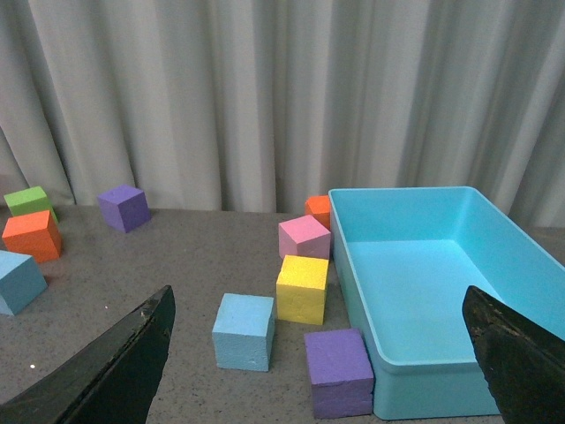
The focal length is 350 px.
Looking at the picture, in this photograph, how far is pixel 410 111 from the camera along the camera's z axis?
59.7 cm

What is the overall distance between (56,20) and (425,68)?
59.2 centimetres

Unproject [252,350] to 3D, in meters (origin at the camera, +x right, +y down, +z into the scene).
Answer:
(-0.033, 0.146, 0.381)

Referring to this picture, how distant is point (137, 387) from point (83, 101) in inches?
25.67

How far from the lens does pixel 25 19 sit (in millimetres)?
575

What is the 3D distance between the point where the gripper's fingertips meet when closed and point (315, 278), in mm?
341

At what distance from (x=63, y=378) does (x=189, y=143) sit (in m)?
0.607

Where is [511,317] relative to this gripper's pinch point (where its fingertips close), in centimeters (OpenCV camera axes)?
(4.7, 0.2, -1.7)

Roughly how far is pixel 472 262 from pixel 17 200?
0.796 m

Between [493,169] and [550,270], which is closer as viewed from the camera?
[550,270]

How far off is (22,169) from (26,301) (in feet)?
1.088

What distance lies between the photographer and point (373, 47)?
592mm

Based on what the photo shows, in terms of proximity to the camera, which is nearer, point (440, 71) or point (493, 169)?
point (440, 71)

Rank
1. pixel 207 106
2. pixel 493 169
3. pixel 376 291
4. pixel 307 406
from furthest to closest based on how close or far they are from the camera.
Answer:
pixel 493 169, pixel 207 106, pixel 376 291, pixel 307 406

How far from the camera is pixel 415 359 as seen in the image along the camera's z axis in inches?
15.94

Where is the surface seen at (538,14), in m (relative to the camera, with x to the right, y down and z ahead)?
(0.399, -0.315, 0.544)

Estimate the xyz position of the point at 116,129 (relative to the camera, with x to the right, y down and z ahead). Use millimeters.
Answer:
(-308, -160, 644)

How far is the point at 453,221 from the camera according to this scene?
1.964ft

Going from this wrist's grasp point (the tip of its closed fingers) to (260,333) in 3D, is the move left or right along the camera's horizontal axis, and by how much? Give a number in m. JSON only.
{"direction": "left", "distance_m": 0.031}

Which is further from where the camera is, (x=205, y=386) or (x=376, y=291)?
(x=376, y=291)

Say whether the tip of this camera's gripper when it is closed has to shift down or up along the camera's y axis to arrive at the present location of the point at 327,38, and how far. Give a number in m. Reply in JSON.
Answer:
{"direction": "up", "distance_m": 0.303}

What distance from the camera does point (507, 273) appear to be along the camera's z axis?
47.7cm

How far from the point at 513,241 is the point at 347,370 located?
0.303 meters

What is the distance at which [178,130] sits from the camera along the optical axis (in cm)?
62.1

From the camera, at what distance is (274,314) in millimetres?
470

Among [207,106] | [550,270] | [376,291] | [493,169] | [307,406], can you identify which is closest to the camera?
[307,406]

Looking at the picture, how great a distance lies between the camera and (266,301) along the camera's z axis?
1.358 feet
